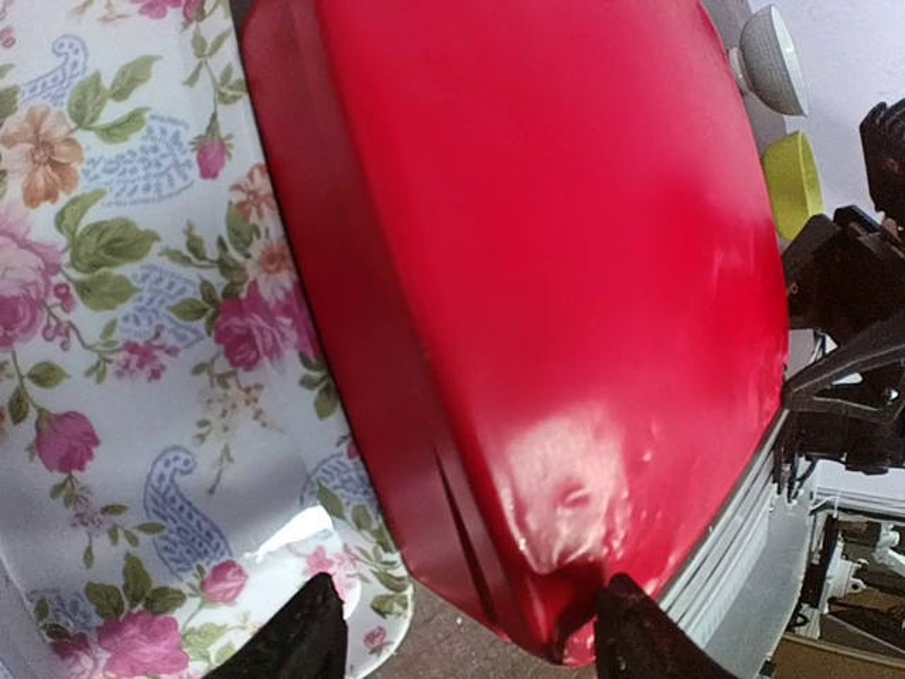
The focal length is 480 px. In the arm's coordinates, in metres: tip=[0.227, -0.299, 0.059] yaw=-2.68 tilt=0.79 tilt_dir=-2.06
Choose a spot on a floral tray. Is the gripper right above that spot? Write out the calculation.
Floral tray: at (184, 477)
Going straight down, the gripper lands at: (470, 598)
Gap right in the picture ≈ -0.050 m
Gap up in the picture ≈ 0.023 m
Picture right, in the arm's axes = (cos(yaw), sin(yaw)) = (cos(-2.68), sin(-2.68)) = (-0.895, -0.445)
Picture up, in the arm's axes = (-sin(yaw), cos(yaw)) = (0.445, -0.895)
Move = gap right × picture right + gap up × picture up = -0.050 × (-0.895, -0.445) + 0.023 × (0.445, -0.895) = (0.055, 0.002) m
Target = tip + move = (0.227, -0.299) + (0.055, 0.002) = (0.282, -0.297) m
Length of the move = √(0.055² + 0.002²) = 0.055 m
Lined up (within 0.02 m)? 0.055 ≥ 0.02, so no
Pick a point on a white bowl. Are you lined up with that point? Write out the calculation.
White bowl: at (765, 62)
Going straight down, the gripper lands at: (470, 598)
Gap right in the picture ≈ 0.329 m
Gap up in the picture ≈ 0.302 m
Picture right, in the arm's axes = (cos(yaw), sin(yaw)) = (cos(-2.68), sin(-2.68)) = (-0.895, -0.445)
Picture up, in the arm's axes = (-sin(yaw), cos(yaw)) = (0.445, -0.895)
Move = gap right × picture right + gap up × picture up = 0.329 × (-0.895, -0.445) + 0.302 × (0.445, -0.895) = (-0.160, -0.417) m
Target = tip + move = (0.227, -0.299) + (-0.160, -0.417) = (0.067, -0.716) m
Length of the move = √((-0.160)² + (-0.417)²) = 0.447 m
Lined up (within 0.02 m)? 0.447 ≥ 0.02, so no
